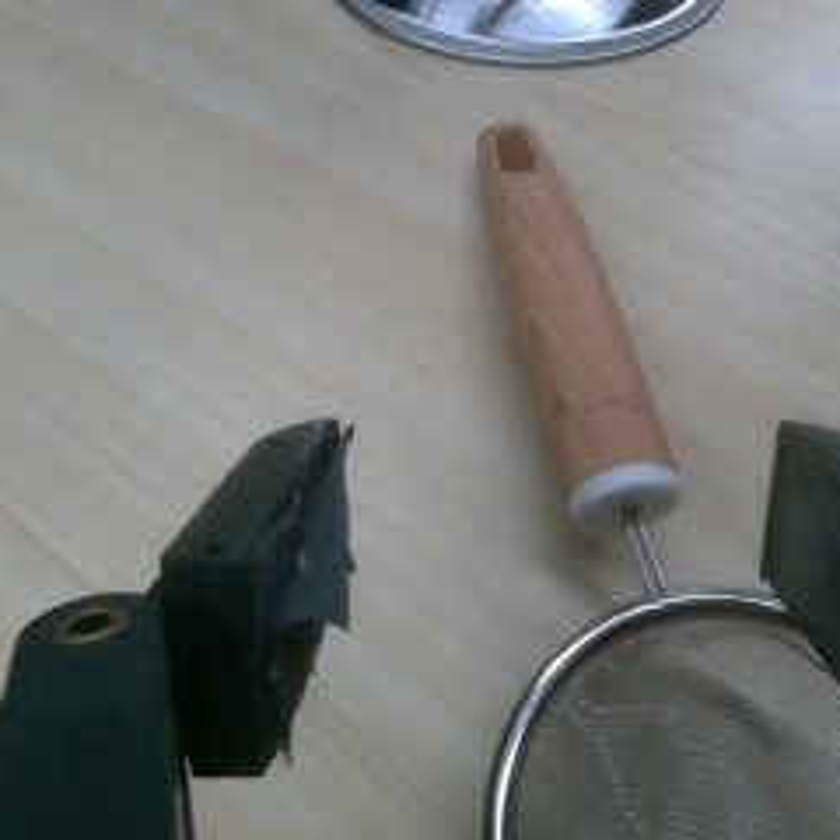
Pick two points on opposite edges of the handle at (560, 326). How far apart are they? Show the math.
True span ~ 2.1 cm
Opposite edges: (518, 342), (614, 308)
Span in the image = sqrt((614 - 518)**2 + (342 - 308)**2) = 102 px
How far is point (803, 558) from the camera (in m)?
0.09
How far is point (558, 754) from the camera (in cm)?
12.6
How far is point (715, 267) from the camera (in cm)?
19.4
